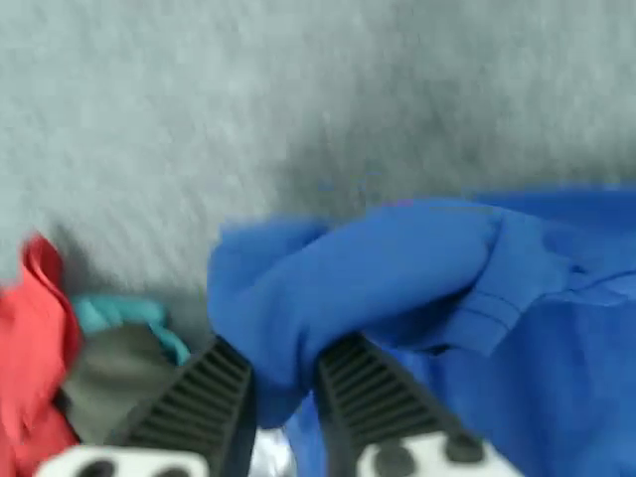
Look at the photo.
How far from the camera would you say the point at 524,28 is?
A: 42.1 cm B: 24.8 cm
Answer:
B
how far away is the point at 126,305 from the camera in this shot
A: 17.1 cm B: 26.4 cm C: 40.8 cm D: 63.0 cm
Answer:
B
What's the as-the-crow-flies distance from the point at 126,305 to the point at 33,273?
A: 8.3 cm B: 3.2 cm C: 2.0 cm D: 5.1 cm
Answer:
D
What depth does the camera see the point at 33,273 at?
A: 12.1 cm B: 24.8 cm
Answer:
B
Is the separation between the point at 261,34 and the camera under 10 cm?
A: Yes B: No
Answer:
B
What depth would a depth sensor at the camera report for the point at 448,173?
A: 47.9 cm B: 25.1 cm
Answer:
B
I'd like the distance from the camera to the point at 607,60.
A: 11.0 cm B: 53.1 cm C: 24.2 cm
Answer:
C
